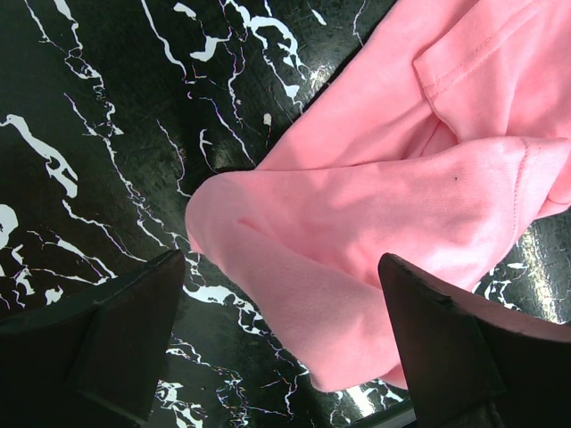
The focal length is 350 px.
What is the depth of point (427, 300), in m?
0.102
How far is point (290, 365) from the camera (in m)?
0.268
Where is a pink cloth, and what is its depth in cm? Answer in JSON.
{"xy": [431, 153], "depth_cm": 20.1}
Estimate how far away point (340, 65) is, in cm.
19.4
